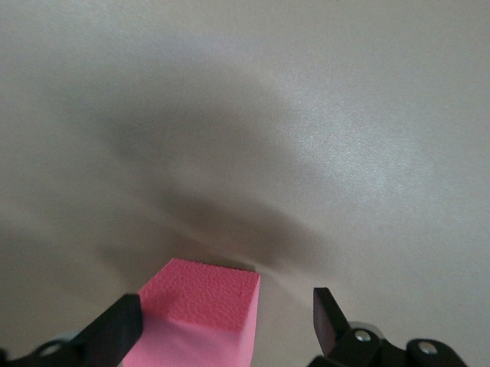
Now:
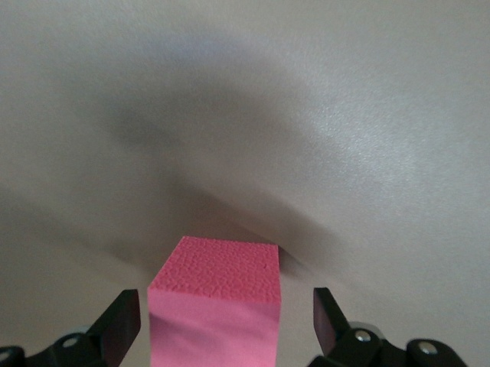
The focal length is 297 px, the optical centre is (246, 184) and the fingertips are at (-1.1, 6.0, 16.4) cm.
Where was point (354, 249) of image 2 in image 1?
[346, 251]
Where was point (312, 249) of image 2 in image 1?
[306, 251]
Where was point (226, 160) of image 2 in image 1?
[217, 174]
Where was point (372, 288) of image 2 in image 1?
[366, 288]
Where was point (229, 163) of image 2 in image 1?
[220, 176]
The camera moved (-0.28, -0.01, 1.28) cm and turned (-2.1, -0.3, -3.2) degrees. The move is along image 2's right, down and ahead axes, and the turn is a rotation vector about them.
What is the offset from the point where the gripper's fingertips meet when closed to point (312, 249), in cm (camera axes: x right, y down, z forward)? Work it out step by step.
Same point in image 1: (306, 251)
Lens distortion: small
Without the rotation = (306, 251) rotated by (2.1, 0.3, 3.2) degrees = (304, 243)
Disparity in x = 304 - 312 = -8 px, too small to triangulate
Depth ~ 17.9 cm
Right of the camera = (x - centre x) * depth / focal length = (312 - 246) * 17.9 / 297 = 4.0 cm
Down from the camera = (y - centre y) * depth / focal length = (249 - 184) * 17.9 / 297 = 3.9 cm
From the fingertips = (right, down, depth) - fingertips = (4.0, 3.9, 17.9) - (-1.1, 6.0, 16.4) = (5.1, -2.1, 1.5) cm
Between the fingers? no
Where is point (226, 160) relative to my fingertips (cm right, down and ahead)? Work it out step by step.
Same point in image 1: (217, 174)
Lens distortion: small
Without the rotation = (217, 174) rotated by (2.1, 0.3, 3.2) degrees = (219, 162)
Disparity in x = 219 - 226 = -7 px, too small to triangulate
Depth ~ 17.1 cm
Right of the camera = (x - centre x) * depth / focal length = (226 - 246) * 17.1 / 297 = -1.2 cm
Down from the camera = (y - centre y) * depth / focal length = (160 - 184) * 17.1 / 297 = -1.4 cm
From the fingertips = (right, down, depth) - fingertips = (-1.2, -1.4, 17.1) - (-1.1, 6.0, 16.4) = (-0.1, -7.4, 0.7) cm
Between the fingers? no
